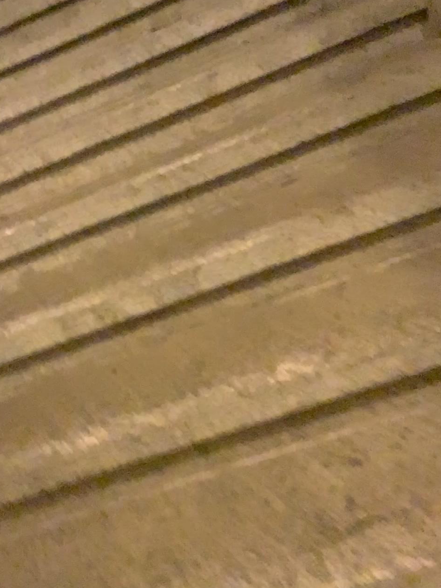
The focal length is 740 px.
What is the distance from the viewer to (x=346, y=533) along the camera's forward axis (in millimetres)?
1119

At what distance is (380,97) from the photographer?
1.84 meters

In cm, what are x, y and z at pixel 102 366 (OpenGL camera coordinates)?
(-25, -16, -158)

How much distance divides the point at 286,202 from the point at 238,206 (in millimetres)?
121

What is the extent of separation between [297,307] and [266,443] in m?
0.29

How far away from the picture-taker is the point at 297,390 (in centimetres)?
132

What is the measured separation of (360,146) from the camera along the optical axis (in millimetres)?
1782

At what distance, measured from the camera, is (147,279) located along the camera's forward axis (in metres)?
1.68

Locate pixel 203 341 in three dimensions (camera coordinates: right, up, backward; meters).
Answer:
(-0.04, -0.10, -1.53)

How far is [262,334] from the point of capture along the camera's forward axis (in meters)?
1.47

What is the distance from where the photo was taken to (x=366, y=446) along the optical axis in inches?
50.6

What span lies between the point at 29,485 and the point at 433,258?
2.97 ft

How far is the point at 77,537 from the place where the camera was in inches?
52.9

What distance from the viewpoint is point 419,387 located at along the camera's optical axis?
138 centimetres

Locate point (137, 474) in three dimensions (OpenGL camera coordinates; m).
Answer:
(-0.16, -0.35, -1.44)
